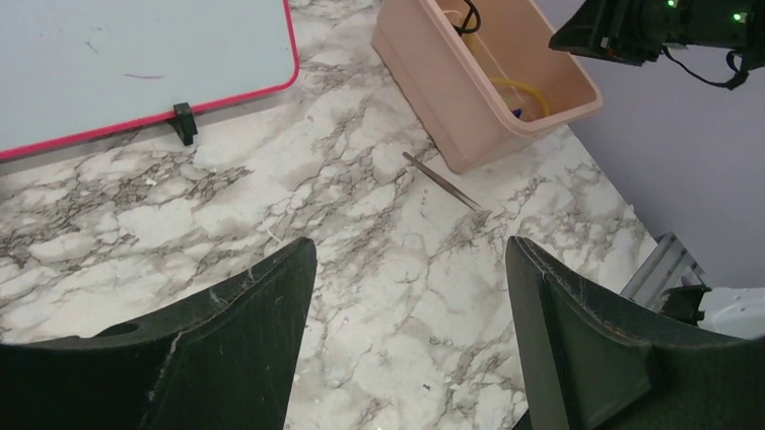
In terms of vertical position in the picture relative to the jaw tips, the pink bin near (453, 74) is further up.
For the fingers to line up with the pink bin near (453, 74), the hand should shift 3.2 centimetres right.
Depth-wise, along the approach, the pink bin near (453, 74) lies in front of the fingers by 35.9 centimetres.
